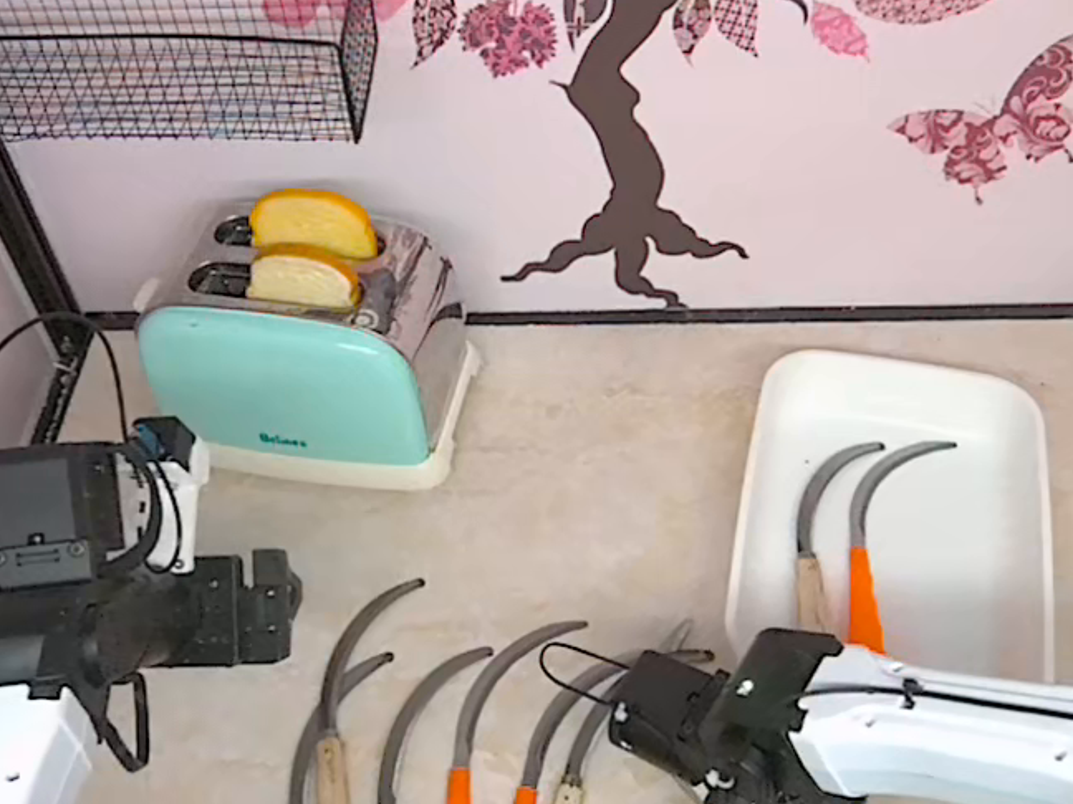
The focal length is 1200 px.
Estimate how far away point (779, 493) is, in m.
1.10
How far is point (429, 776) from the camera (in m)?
0.93
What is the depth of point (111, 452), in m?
0.63
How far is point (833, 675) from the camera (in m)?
0.61
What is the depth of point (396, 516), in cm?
109.7
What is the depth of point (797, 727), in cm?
59.6
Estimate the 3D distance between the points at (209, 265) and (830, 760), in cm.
69.1
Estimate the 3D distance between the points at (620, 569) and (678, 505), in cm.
8.6
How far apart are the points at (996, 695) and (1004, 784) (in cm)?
3.9
